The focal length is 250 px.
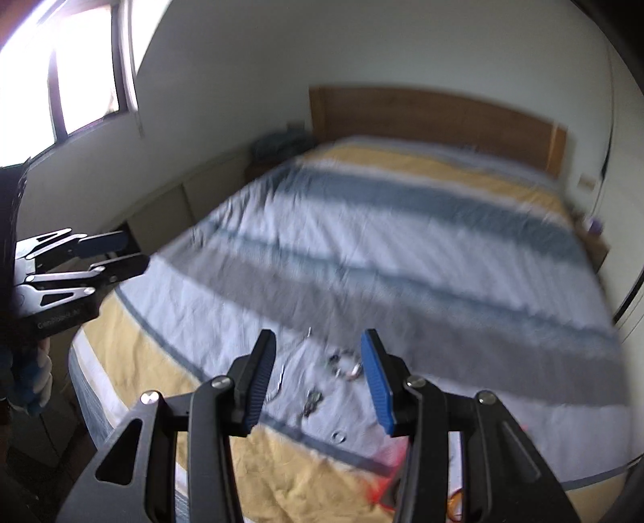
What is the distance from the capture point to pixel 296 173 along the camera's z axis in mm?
1277

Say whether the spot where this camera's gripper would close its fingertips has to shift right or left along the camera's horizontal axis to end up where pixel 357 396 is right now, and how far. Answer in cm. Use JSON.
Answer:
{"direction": "right", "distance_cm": 7.0}

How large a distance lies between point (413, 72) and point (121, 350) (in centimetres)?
200.7

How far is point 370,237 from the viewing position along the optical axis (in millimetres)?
768

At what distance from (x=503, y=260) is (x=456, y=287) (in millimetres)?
251

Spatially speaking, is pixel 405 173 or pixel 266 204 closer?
pixel 266 204

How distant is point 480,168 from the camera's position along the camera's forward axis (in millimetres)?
1061

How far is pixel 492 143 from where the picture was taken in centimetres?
114.4

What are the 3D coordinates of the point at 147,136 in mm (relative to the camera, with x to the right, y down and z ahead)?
(-977, -772, 1009)

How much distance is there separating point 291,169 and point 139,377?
1224 mm

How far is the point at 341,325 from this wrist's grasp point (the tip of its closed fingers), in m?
0.414

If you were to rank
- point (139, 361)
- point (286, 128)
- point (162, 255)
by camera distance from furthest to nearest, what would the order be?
point (286, 128) > point (162, 255) > point (139, 361)

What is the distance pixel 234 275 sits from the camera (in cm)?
68.5

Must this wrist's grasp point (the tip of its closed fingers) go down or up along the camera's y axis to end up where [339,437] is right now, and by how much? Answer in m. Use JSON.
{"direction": "down", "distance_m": 0.245}

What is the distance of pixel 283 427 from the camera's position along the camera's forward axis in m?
0.371

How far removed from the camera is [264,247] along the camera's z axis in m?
0.778

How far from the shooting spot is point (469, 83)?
1.002 m

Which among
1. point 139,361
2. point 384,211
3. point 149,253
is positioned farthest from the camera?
point 149,253

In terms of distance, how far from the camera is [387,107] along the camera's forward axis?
1361 mm

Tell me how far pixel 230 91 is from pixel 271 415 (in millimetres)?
1970

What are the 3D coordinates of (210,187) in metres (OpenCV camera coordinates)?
(-0.774, -0.596, 1.582)

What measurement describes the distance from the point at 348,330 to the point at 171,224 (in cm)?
140.8

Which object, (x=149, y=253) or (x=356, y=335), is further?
(x=149, y=253)

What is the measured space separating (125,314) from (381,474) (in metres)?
0.757

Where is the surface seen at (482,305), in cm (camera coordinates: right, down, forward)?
(41.3, 8.6, 52.1)

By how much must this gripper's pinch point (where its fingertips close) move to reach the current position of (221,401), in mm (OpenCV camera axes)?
(-33, 7, -59)

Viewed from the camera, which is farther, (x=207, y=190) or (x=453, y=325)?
(x=207, y=190)
